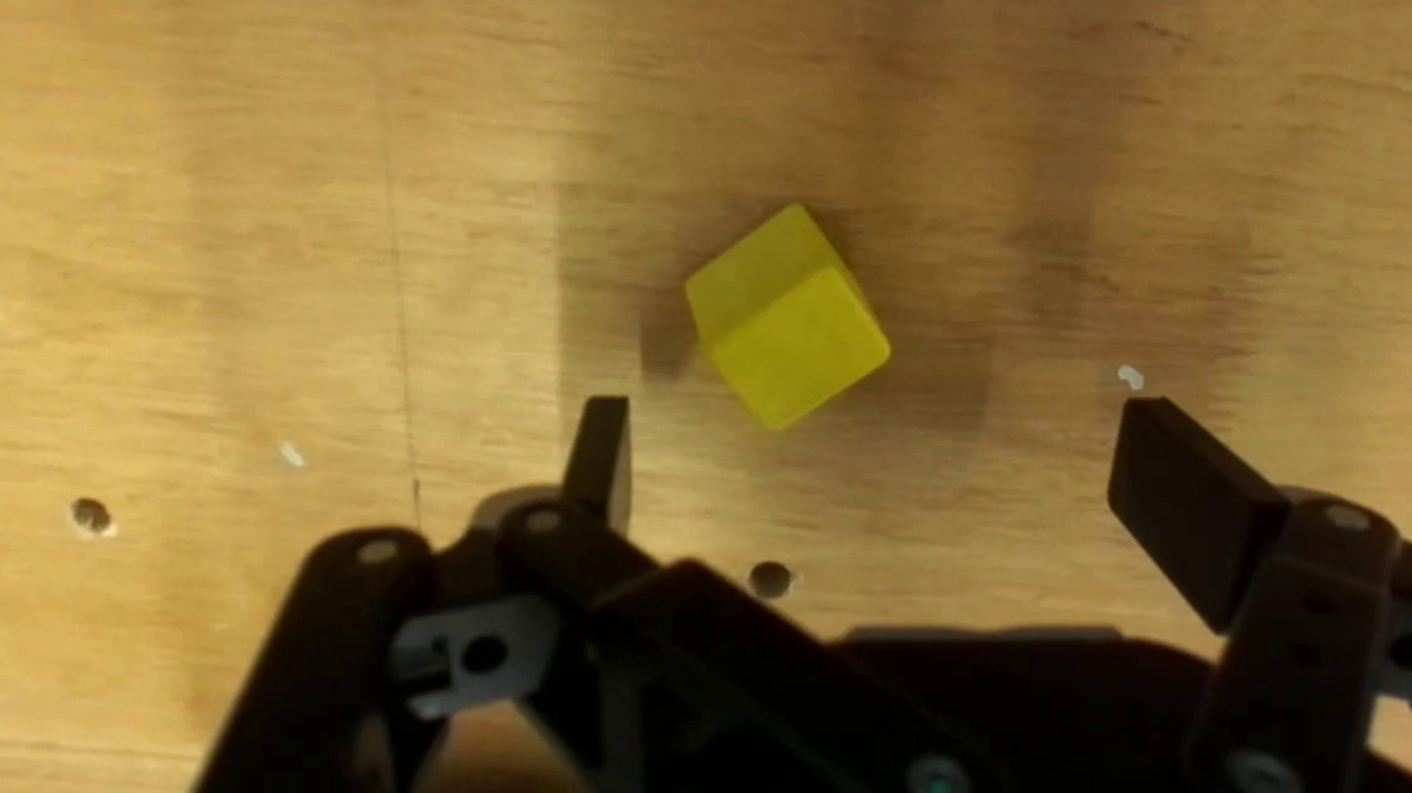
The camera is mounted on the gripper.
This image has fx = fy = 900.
To grasp the yellow block, the gripper must open about 2.9 centimetres.
Along the camera's viewing axis, the yellow block is 15.7 centimetres out.
